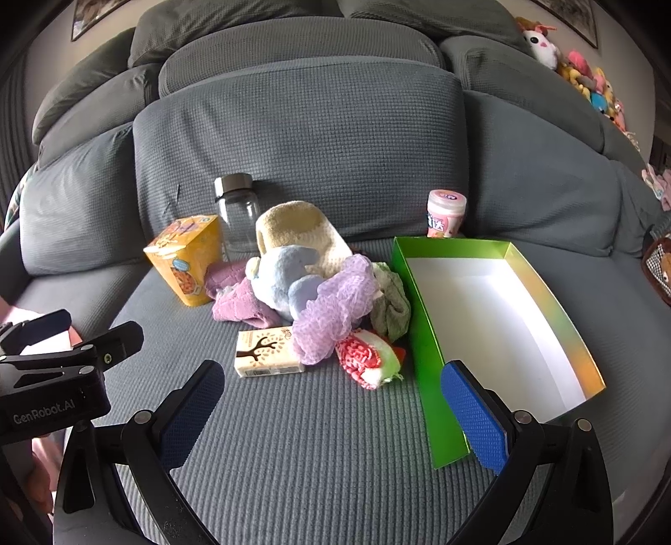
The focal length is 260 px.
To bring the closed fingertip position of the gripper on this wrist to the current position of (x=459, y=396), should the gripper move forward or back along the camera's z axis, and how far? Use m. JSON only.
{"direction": "back", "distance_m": 0.041}

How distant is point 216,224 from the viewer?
1.172ft

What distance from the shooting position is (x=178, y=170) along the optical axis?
39.0 centimetres

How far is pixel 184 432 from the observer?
67 mm

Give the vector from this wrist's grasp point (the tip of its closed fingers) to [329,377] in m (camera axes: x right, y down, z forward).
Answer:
(-0.004, 0.062, 0.142)

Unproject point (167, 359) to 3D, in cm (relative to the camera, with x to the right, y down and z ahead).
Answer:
(-22.4, 9.9, 29.0)

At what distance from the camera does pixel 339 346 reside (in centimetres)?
27.3

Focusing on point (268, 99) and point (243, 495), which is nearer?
point (243, 495)

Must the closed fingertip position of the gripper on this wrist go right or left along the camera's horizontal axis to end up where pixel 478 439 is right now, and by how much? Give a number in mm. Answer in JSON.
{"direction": "right", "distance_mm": 50}

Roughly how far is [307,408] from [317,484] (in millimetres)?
81

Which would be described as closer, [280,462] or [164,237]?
[280,462]

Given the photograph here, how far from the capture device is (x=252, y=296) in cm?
29.8

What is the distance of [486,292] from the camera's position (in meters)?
0.34

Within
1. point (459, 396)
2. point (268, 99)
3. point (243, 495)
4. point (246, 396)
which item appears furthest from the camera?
point (268, 99)

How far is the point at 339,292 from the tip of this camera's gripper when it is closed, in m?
0.11

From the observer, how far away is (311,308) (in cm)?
23.1

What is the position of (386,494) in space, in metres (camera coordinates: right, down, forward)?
(0.047, 0.185, 0.171)

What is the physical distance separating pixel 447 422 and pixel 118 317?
52.5cm

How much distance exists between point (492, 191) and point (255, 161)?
0.48 metres

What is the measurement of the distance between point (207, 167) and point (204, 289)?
224 millimetres

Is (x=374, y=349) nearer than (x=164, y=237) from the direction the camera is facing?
Yes

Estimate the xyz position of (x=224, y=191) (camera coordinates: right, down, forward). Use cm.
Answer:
(-16.5, -14.5, 35.0)

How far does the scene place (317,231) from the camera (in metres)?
0.36

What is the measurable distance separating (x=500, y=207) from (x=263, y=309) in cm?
53.0

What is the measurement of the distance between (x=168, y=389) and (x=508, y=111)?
0.81 metres

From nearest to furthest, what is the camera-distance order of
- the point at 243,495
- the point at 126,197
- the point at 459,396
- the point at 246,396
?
1. the point at 459,396
2. the point at 243,495
3. the point at 246,396
4. the point at 126,197

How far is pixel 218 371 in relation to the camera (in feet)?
0.32
